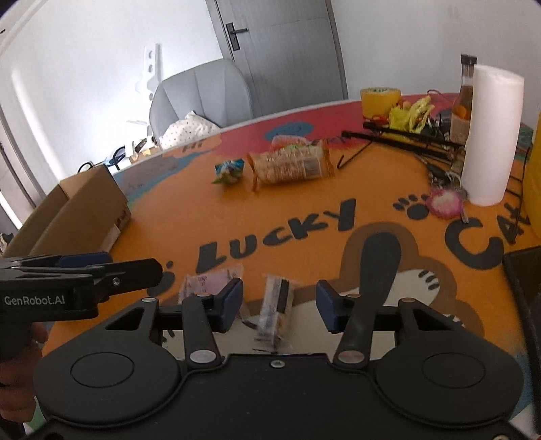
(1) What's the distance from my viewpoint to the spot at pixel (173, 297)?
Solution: Approximately 22.7 cm.
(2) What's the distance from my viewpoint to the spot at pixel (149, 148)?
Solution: Approximately 171.0 cm.
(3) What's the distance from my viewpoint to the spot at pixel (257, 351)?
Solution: Approximately 17.1 cm.
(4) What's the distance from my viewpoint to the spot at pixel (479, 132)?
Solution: Approximately 17.9 cm.
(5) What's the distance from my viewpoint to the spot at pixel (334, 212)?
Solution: Approximately 26.4 cm.
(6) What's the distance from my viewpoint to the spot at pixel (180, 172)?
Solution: Approximately 44.0 cm.
